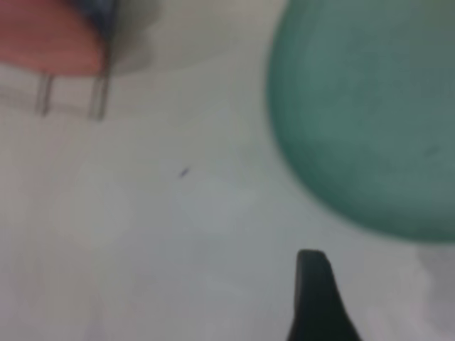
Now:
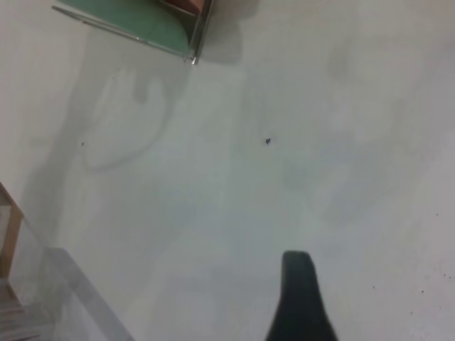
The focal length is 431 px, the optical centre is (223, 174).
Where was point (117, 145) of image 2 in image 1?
[19, 227]
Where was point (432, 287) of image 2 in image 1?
[346, 248]
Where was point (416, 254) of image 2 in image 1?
[325, 224]
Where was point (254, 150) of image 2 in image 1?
[164, 185]
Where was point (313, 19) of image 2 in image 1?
[190, 60]
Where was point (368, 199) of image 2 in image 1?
[274, 192]
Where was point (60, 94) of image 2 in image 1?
out of view
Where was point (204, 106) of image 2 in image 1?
[106, 160]
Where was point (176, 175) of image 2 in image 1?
[90, 234]
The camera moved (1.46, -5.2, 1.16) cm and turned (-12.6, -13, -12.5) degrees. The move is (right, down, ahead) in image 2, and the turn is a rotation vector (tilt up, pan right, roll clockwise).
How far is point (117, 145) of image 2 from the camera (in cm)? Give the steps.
Same point in image 1: (19, 227)
Lens distortion: small
With the camera's turn undone = (19, 227) rotated by (12.6, 13, 12.5) degrees = (131, 100)
Disparity in y = 100 - 145 = -45 px
Pixels from centre = 100 - 174 = -74 px
Depth = (focal length × move down - pixels from centre × move ahead) / disparity = (431 × (-5.2) - (-74) × 1.16) / (-45) = (-2241.2 - (-85.84)) / (-45) = -2155.36 / (-45) = 47.9 cm
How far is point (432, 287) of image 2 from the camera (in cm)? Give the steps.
Same point in image 1: (346, 248)
Lens distortion: small
With the camera's turn undone = (346, 248) rotated by (12.6, 13, 12.5) degrees = (446, 193)
Disparity in y = 193 - 287 = -94 px
Pixels from centre = 193 - 174 = 19 px
Depth = (focal length × move down - pixels from centre × move ahead) / disparity = (431 × (-5.2) - 19 × 1.16) / (-94) = (-2241.2 - 22.04) / (-94) = -2263.24 / (-94) = 24.1 cm
